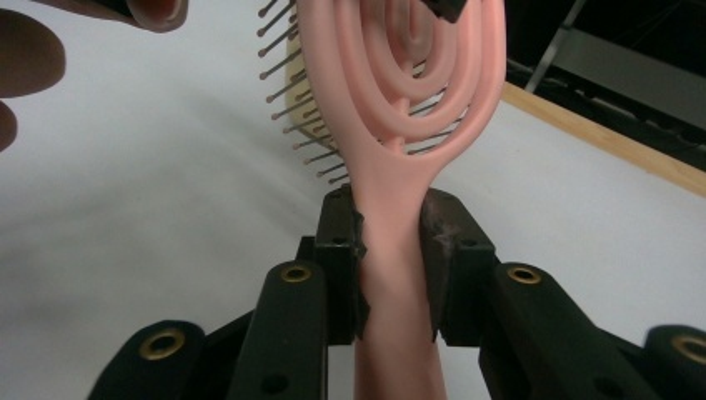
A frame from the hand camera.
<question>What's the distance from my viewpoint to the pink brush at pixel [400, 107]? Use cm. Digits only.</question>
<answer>9.1</answer>
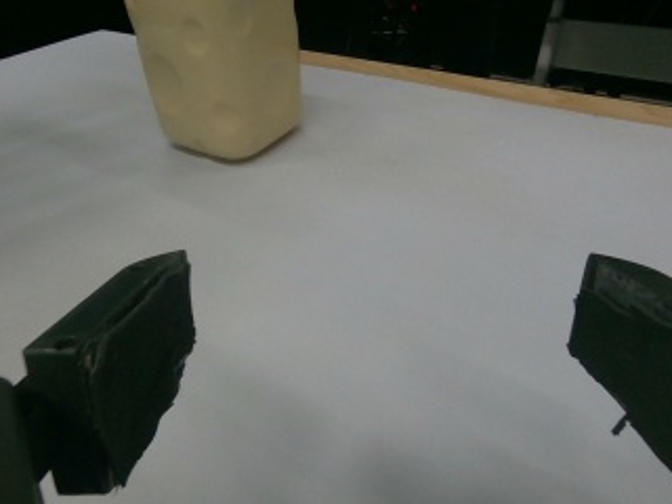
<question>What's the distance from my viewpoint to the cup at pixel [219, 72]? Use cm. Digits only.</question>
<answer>26.3</answer>
